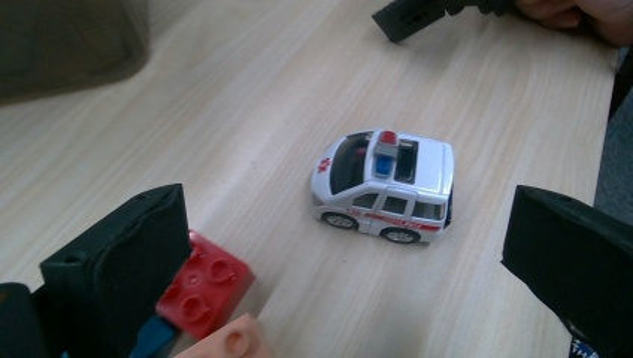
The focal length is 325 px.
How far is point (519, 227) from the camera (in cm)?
8.2
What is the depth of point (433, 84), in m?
0.21
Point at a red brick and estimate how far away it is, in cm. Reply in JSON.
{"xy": [210, 285], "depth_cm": 12.6}
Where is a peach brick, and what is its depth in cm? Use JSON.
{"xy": [232, 343], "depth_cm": 11.5}
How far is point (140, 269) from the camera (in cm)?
6.8
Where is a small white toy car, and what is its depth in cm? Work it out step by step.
Location: (384, 185)
Edges: (313, 174), (451, 195)
Apparent span = √((451 - 313)² + (195 - 174)²) = 140 px
Real span ≈ 6.0 cm
Distance = focal length × real span / apparent span = 325 × 6.0 / 140 = 13.9 cm
